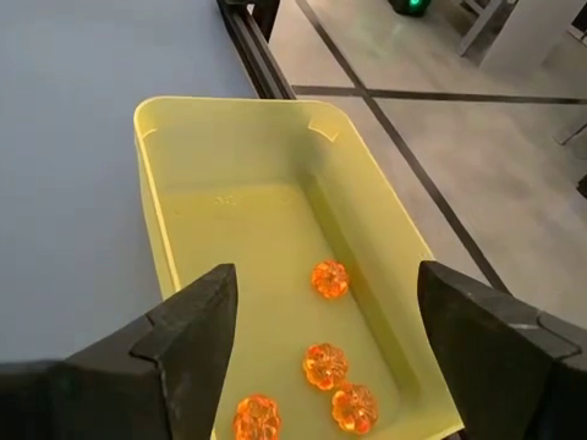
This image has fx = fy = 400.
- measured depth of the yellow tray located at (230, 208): 261 millimeters
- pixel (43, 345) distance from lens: 179 millimeters
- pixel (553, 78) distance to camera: 3208 millimeters
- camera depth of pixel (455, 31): 3088 millimeters
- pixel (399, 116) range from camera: 2057 millimeters
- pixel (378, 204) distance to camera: 231 millimeters
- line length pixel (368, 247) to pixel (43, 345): 176 millimeters
